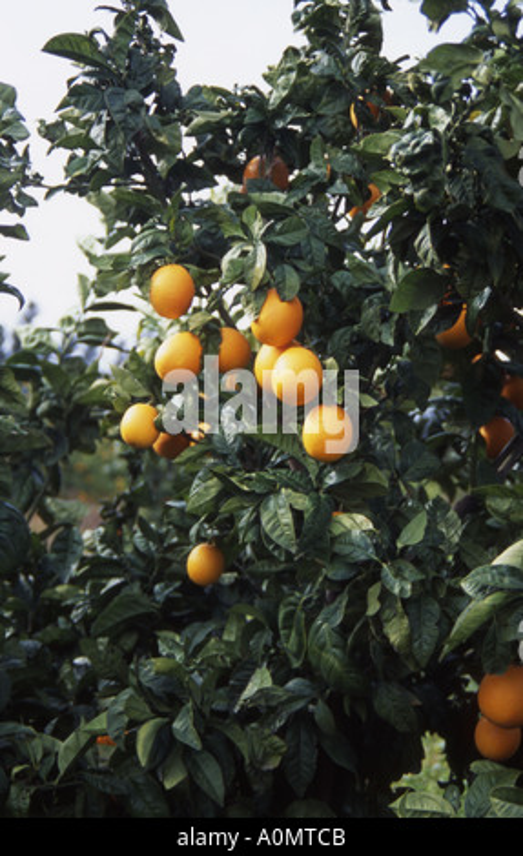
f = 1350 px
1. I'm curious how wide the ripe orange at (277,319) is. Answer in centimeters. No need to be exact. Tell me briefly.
Probably around 7 centimetres.
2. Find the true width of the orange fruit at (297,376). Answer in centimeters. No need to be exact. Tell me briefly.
roughly 7 centimetres
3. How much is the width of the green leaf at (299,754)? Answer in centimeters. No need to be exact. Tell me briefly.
4 centimetres or so.
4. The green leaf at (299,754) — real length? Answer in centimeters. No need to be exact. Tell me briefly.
My estimate is 11 centimetres.
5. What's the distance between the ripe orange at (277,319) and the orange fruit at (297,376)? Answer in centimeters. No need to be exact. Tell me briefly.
My estimate is 8 centimetres.
